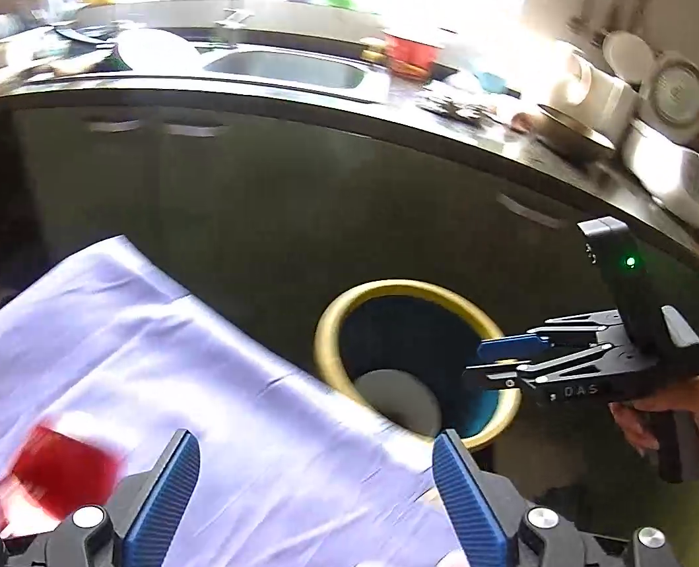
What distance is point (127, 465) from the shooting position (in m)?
0.231

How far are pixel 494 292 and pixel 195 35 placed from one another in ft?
3.572

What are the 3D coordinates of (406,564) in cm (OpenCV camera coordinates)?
(4.3, 18.6, 22.3)

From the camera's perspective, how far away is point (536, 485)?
3.327ft

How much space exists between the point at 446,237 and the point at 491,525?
0.703m

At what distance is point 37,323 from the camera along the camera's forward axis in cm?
27.7

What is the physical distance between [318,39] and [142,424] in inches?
43.58

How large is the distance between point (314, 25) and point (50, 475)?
119.1 cm

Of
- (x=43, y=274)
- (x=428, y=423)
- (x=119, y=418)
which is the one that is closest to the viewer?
(x=119, y=418)

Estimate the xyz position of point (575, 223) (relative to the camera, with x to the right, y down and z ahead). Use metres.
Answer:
(0.419, -0.121, 0.667)

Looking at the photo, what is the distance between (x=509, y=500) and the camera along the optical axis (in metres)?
0.076

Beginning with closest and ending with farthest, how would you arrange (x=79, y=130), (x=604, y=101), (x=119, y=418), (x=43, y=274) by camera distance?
(x=119, y=418)
(x=79, y=130)
(x=604, y=101)
(x=43, y=274)

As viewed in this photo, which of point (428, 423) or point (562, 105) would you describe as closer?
point (428, 423)

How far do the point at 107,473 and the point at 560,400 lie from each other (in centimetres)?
27.7

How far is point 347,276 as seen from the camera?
83.9cm

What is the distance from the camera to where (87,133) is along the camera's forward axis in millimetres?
672

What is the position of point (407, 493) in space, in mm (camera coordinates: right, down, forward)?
(45, 149, 263)

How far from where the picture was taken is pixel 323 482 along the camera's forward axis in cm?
25.8

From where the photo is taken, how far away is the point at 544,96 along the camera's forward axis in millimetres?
887

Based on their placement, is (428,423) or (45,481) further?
(428,423)

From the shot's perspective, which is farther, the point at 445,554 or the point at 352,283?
the point at 352,283

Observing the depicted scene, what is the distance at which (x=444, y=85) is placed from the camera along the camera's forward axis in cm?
89.8

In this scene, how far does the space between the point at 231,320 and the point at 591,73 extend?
1120 millimetres
